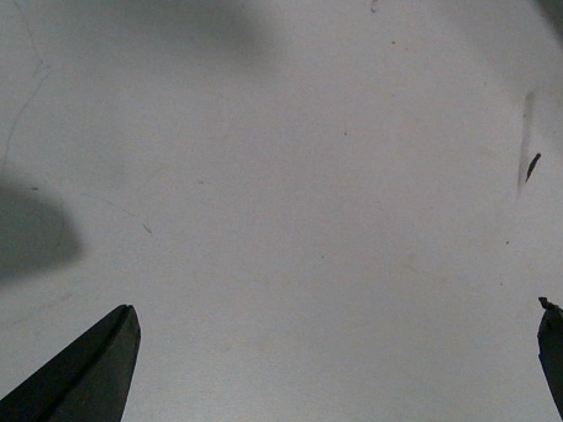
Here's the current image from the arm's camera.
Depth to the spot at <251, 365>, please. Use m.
approx. 0.14 m
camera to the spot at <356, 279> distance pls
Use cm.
approx. 15 cm
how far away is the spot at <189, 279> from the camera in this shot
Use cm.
approx. 12 cm
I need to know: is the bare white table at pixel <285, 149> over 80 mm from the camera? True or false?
true
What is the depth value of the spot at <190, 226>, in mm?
approx. 123 mm
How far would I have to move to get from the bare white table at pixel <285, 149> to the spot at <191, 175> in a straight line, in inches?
approx. 1 in
